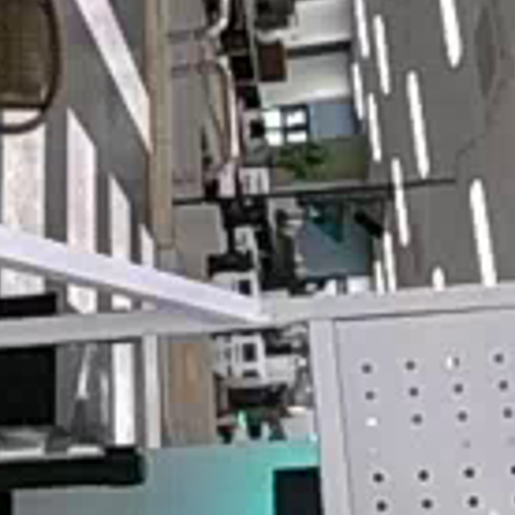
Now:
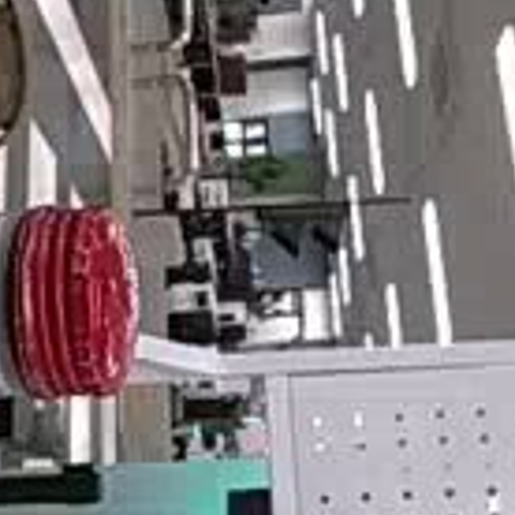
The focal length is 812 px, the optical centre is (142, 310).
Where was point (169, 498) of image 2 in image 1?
[214, 479]
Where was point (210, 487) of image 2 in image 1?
[256, 467]
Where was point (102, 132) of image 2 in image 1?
[140, 121]
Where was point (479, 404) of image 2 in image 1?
out of view
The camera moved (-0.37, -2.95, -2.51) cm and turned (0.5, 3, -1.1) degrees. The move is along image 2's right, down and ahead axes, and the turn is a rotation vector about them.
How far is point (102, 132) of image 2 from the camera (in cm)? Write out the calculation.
Match in image 1: (140, 121)
Lens distortion: small
Corrected for the turn = (140, 121) rotated by (-0.5, -3, 1.1) degrees = (101, 128)
Parallax in y = 128 - 132 = -4 px, too small to triangulate
Estimated depth ~ 723.9 cm
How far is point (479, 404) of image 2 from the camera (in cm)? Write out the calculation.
Match in image 1: out of view, so can't triangulate
Estimated depth ~ 50.1 cm
